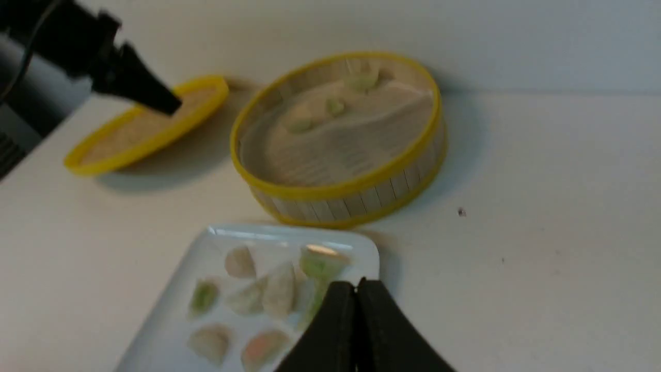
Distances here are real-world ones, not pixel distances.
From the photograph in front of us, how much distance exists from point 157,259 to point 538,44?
51.7 centimetres

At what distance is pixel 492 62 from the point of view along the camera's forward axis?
58.1 cm

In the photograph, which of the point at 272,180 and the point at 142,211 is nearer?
the point at 272,180

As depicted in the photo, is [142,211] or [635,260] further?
[142,211]

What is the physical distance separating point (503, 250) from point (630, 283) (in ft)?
0.356

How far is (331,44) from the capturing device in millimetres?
643

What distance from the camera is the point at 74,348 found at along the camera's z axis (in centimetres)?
52.0

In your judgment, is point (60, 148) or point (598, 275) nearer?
point (598, 275)

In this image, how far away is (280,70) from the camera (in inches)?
28.28

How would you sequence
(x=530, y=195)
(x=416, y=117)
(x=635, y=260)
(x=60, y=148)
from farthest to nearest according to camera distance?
(x=60, y=148) → (x=416, y=117) → (x=530, y=195) → (x=635, y=260)

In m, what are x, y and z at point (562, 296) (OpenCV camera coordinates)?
(0.196, 0.091, 0.417)

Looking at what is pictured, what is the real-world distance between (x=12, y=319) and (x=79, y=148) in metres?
0.263

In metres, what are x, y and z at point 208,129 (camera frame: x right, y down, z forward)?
(-0.207, -0.102, 0.736)

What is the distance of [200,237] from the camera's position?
0.548 m

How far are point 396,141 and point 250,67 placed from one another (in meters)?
0.310

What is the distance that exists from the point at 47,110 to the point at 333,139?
843 mm

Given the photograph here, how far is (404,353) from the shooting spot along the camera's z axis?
0.081 m

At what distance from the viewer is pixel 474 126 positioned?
587 mm

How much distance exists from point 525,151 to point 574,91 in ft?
0.374

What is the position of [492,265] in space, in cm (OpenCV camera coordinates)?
(14.7, 6.8, 45.4)

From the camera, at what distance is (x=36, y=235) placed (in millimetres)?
673

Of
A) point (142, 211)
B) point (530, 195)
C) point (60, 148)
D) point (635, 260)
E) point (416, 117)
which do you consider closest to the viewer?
point (635, 260)

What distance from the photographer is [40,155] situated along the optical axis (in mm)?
821
